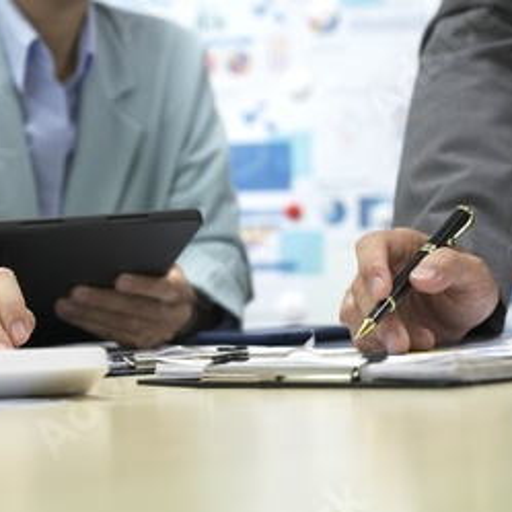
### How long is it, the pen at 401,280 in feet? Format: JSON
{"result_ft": 0.5}

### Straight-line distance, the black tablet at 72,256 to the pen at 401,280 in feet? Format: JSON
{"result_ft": 1.1}

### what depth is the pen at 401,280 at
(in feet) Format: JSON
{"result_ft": 5.1}

